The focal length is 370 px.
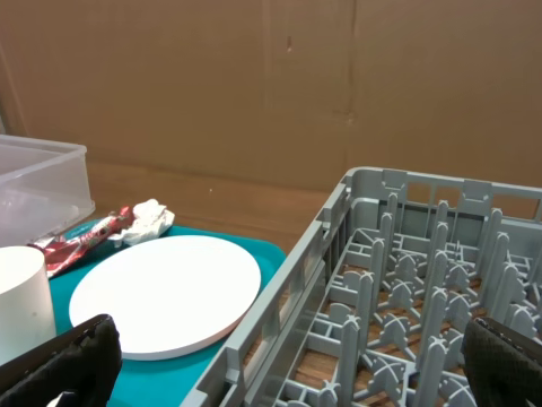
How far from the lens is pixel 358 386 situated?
286mm

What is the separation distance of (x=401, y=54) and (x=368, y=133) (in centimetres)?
12.7

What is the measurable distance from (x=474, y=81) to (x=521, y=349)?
0.531 m

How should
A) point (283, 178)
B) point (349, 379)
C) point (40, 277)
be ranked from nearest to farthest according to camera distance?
1. point (349, 379)
2. point (40, 277)
3. point (283, 178)

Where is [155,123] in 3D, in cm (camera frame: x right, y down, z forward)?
(-23.3, -16.1, 75.3)

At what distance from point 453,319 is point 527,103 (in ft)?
1.120

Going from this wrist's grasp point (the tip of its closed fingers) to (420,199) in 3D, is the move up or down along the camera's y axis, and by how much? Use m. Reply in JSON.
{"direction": "up", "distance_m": 0.039}

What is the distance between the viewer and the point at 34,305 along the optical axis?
306 millimetres

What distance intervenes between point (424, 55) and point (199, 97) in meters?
0.394

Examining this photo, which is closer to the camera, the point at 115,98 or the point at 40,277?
the point at 40,277

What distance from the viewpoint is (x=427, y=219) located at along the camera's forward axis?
17.72 inches

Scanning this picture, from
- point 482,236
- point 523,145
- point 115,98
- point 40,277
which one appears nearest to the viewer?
point 40,277

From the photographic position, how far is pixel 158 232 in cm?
48.8

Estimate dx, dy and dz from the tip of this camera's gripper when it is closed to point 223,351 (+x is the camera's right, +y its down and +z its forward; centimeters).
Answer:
(-3.1, 4.7, 10.9)

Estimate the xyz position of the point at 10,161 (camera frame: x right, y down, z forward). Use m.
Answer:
(-0.441, -0.072, 0.643)

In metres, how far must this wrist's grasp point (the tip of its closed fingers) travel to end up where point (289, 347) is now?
0.204

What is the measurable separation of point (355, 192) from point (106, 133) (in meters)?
0.602

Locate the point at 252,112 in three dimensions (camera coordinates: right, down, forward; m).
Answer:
(-0.032, -0.162, 0.655)

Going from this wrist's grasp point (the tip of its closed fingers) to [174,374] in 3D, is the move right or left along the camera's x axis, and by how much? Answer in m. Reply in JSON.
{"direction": "left", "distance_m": 0.085}

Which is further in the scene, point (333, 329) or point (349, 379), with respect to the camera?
point (333, 329)

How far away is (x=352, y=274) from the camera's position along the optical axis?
0.389 meters

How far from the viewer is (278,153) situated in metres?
0.668

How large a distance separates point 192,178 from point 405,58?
0.444m

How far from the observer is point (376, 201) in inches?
18.39

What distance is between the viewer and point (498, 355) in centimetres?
7.7

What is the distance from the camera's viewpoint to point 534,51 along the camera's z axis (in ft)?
1.506

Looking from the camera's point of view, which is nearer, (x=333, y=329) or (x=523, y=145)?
(x=333, y=329)
